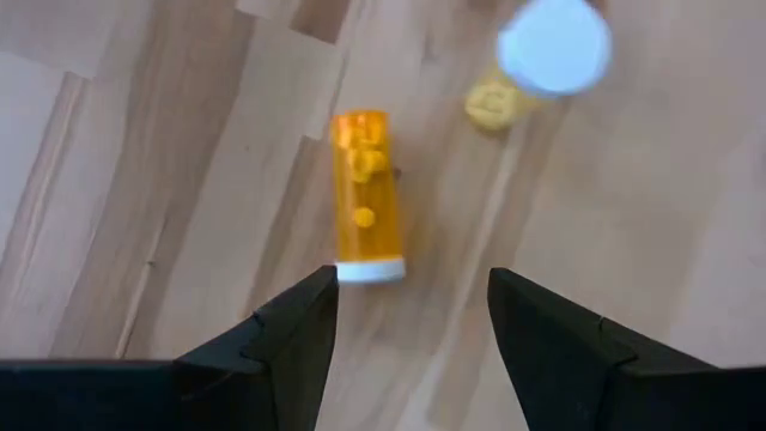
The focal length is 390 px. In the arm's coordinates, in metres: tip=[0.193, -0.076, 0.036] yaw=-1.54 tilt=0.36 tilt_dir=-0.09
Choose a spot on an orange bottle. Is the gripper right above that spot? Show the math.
Orange bottle: pixel (363, 196)
Where the gripper would land: (405, 266)
Error right in the image ~ -0.017 m
Error up in the image ~ 0.027 m
Image right, in the arm's axes = (cos(yaw), sin(yaw)) = (cos(-1.54), sin(-1.54)) = (0.031, -1.000)
Image up, in the arm's axes = (-sin(yaw), cos(yaw)) = (1.000, 0.031)
Move = error right * image right + error up * image up = -0.017 * (0.031, -1.000) + 0.027 * (1.000, 0.031) = (0.026, 0.018) m
Target = tip + move = (0.193, -0.076) + (0.026, 0.018) = (0.219, -0.058) m
Length of the move = sqrt(0.026**2 + 0.018**2) = 0.032 m
Lined up (within 0.02 m)? 0.032 >= 0.02, so no
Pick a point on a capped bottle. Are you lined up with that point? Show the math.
Capped bottle: pixel (553, 44)
Where the gripper would land: (405, 266)
Error right in the image ~ 0.033 m
Error up in the image ~ 0.063 m
Image right, in the arm's axes = (cos(yaw), sin(yaw)) = (cos(-1.54), sin(-1.54)) = (0.031, -1.000)
Image up, in the arm's axes = (-sin(yaw), cos(yaw)) = (1.000, 0.031)
Move = error right * image right + error up * image up = 0.033 * (0.031, -1.000) + 0.063 * (1.000, 0.031) = (0.064, -0.031) m
Target = tip + move = (0.193, -0.076) + (0.064, -0.031) = (0.257, -0.107) m
Length of the move = sqrt(0.064**2 + (-0.031)**2) = 0.071 m
Lined up (within 0.02 m)? 0.071 >= 0.02, so no
